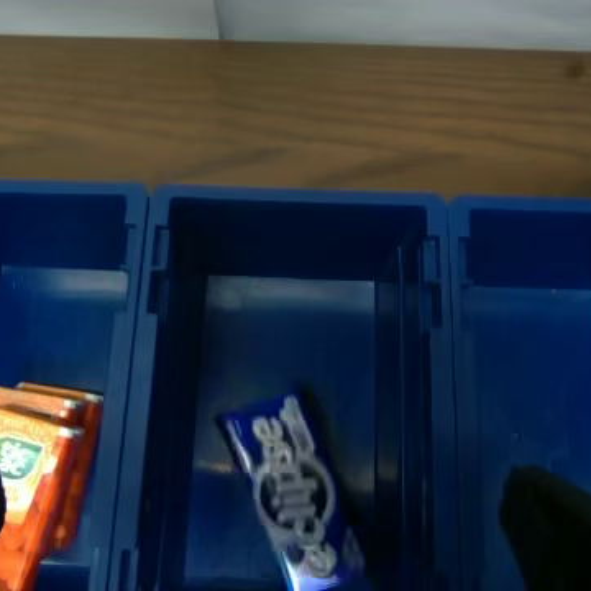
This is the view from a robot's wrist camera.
[request] how far do the fingers have to go forward to get to the blue mint pack at pixel 281,458
I need it in centimetres.
[reply] 8.0
[request] is it lined up with the blue mint pack at pixel 281,458 within 5 centimeters or not
Write 1 for yes and 0 for no.
[reply] 0
[request] For alignment with the blue three-compartment tray at pixel 503,334, would you move the gripper left or right?
[reply] right
[request] If the end effector travels 7 centimeters straight along where it's pointed, does it stop short of the blue three-compartment tray at pixel 503,334? Write 1 for yes and 0 for no.
[reply] 1
